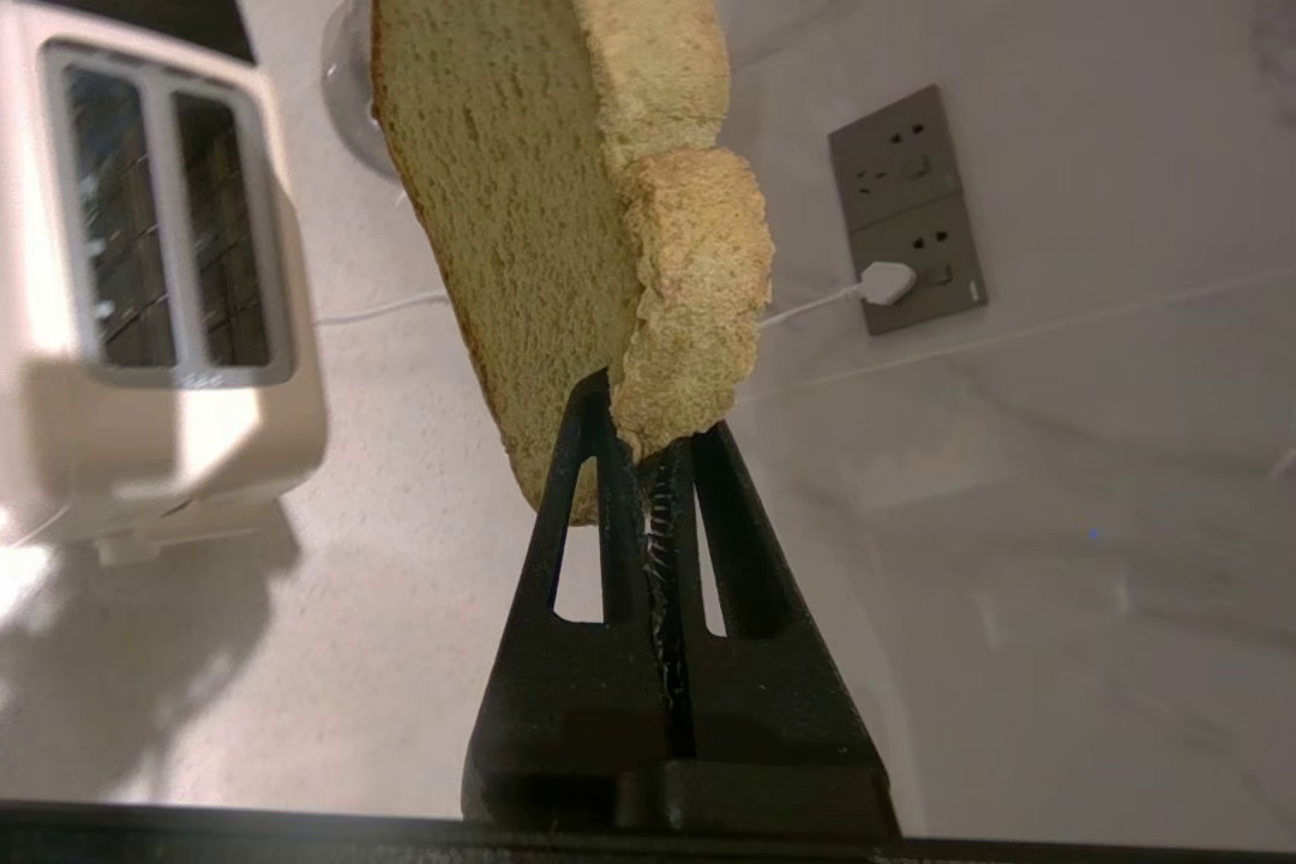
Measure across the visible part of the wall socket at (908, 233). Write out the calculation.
True size ≈ 16.8 cm
Edges: (880, 109), (929, 319)
Apparent size = √((929 − 880)² + (319 − 109)²) = 216 px
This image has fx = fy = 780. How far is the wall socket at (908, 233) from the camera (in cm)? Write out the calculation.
Depth = focal length × true size ÷ apparent size = 780 × 16.8 ÷ 216 = 60.7 cm
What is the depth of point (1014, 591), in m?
0.53
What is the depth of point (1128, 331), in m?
0.49
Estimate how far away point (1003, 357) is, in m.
0.54
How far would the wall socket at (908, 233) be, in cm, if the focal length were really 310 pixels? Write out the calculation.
Depth = focal length × true size ÷ apparent size = 310 × 16.8 ÷ 216 = 24.1 cm
